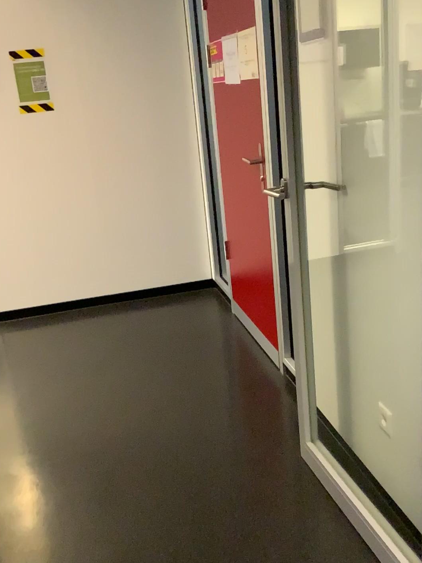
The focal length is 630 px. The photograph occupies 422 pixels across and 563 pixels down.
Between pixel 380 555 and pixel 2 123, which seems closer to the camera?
pixel 380 555

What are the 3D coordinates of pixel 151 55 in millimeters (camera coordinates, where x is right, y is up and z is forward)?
(-383, 1465, 4106)

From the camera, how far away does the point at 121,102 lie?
414 cm

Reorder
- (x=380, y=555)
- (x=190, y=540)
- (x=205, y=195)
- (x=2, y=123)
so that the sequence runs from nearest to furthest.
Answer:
(x=380, y=555), (x=190, y=540), (x=2, y=123), (x=205, y=195)

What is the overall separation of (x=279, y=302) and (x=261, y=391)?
43 cm

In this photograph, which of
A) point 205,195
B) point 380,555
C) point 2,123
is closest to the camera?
point 380,555

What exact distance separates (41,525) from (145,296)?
2.43 m

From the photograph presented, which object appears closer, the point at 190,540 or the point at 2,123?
the point at 190,540

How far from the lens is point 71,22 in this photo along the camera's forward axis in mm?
3952

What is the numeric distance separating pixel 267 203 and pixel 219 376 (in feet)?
3.00

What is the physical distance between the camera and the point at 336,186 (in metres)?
2.15

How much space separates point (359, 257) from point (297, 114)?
20.2 inches

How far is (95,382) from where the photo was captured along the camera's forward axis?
10.7ft

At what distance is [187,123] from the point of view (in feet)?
14.1

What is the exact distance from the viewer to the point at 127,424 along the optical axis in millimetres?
2813

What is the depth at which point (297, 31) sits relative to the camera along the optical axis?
6.92ft

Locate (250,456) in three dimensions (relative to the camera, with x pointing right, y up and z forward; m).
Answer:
(0.15, -0.69, 2.47)

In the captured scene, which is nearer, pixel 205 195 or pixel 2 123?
pixel 2 123

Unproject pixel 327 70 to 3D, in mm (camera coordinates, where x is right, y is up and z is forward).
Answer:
(374, 681, 2033)

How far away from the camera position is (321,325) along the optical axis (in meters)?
2.47

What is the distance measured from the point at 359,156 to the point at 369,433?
916 mm

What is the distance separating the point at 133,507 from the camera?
223 cm

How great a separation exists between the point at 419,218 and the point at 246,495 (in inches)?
47.0
